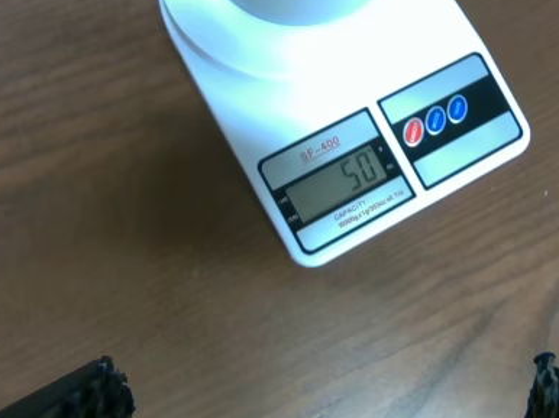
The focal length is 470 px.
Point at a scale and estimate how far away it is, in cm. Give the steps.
Pixel: (362, 104)
Opposite edges: (221, 126), (452, 0)
Span in the image = √((452 − 221)² + (126 − 0)²) = 263 px
Real span ≈ 15.0 cm
Depth = focal length × real span ÷ span in the image = 470 × 15.0 ÷ 263 = 26.8 cm
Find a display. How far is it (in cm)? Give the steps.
Pixel: (355, 174)
Opposite edges: (294, 205), (378, 161)
Span in the image = √((378 − 294)² + (205 − 161)²) = 95 px
Real span ≈ 5.1 cm
Depth = focal length × real span ÷ span in the image = 470 × 5.1 ÷ 95 = 25.2 cm
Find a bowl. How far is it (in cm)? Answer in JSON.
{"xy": [281, 3], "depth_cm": 20.7}
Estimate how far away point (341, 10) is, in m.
0.224
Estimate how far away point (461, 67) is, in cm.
26.1
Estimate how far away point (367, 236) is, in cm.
24.7
